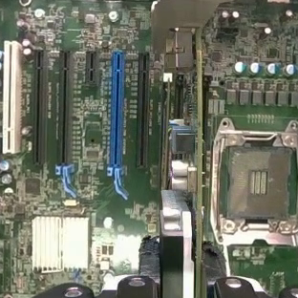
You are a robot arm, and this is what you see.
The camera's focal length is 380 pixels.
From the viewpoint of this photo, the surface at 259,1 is 0.285 m away.
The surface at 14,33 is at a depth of 0.297 m.
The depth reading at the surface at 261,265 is 0.312 m.
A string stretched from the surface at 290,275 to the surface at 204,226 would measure 0.085 m.
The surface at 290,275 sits 0.312 m from the camera.
